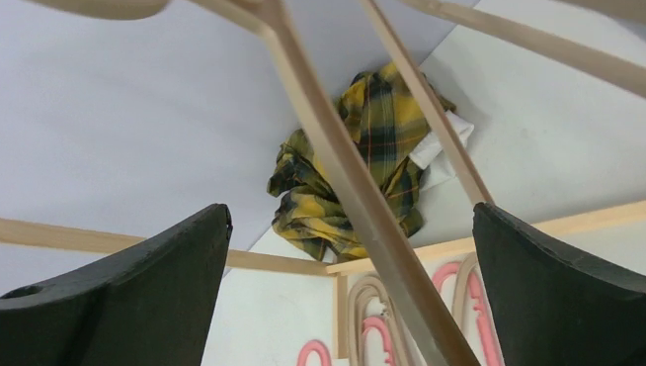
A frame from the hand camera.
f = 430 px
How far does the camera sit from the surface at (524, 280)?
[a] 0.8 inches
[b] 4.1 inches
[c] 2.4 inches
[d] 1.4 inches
b
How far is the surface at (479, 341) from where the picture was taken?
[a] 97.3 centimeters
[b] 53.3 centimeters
b
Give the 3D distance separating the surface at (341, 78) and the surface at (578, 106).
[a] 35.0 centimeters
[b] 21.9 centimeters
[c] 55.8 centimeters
a
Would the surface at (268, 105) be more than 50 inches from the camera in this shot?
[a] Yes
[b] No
b
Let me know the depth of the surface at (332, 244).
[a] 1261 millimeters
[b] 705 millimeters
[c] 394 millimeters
b
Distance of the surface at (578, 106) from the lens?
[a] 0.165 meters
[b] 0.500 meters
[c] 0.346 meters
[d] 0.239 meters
b
